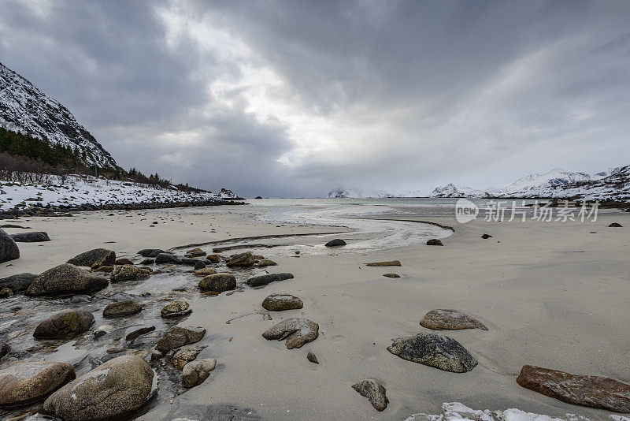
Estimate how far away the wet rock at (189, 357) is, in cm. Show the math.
Endpoints: (174, 368), (205, 345)
True size ≈ 40.3 cm
Size in the image = √((205 − 174)² + (368 − 345)²) = 39 px
Focal length ≈ 250 px
Depth = focal length × true size ÷ size in the image = 250 × 40.3 ÷ 39 = 258.3 cm
